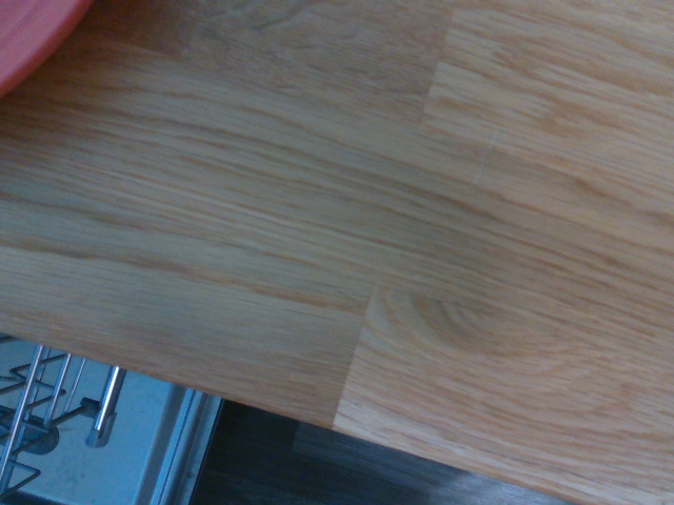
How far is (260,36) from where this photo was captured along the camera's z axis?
0.701ft

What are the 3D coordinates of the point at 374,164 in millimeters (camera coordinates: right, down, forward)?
(12, -27, 213)

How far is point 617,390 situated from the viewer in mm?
219

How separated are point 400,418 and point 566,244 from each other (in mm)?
81

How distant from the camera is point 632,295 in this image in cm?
21.7

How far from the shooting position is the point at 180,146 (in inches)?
8.39

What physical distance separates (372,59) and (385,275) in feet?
0.237

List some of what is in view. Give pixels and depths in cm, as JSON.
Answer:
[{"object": "plate", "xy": [32, 32], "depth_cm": 19.4}]

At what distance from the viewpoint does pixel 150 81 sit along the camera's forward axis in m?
0.213

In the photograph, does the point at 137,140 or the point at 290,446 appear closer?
the point at 137,140

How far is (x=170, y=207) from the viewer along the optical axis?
213mm

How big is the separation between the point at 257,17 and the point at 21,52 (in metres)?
0.073

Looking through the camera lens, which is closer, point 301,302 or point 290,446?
point 301,302

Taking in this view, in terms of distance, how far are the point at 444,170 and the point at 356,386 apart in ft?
0.258

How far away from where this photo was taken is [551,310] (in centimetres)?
21.6

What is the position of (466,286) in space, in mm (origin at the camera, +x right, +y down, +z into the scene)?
(43, 14, 215)

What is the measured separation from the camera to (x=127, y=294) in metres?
0.214
